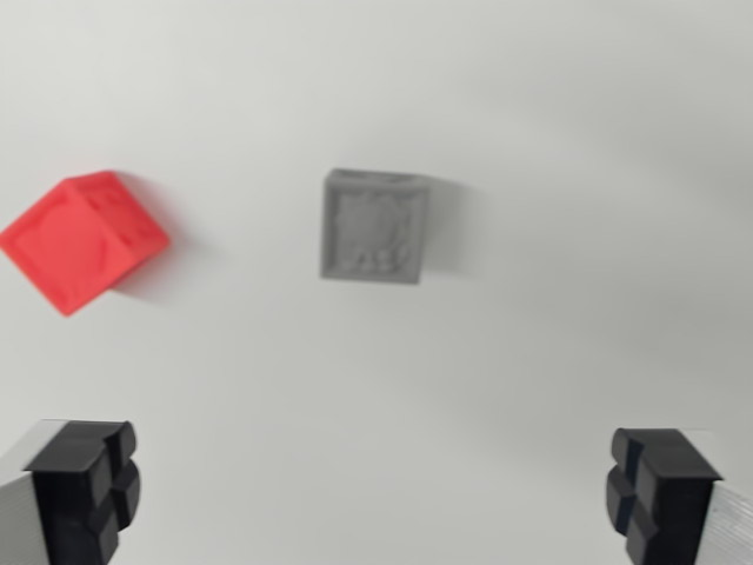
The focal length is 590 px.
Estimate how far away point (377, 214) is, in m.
0.310
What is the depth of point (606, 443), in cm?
40.5
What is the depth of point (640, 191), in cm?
35.8
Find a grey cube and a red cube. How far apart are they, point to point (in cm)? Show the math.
Grey cube: pixel (374, 211), depth: about 31.0 cm
Red cube: pixel (87, 234), depth: about 31.2 cm
Gap across the image: about 15.0 cm
Depth gap = 31.2 - 31.0 = 0.2 cm
Total distance = sqrt(gap across the image^2 + depth gap^2) = sqrt(15.0^2 + 0.2^2) = 15.0 cm
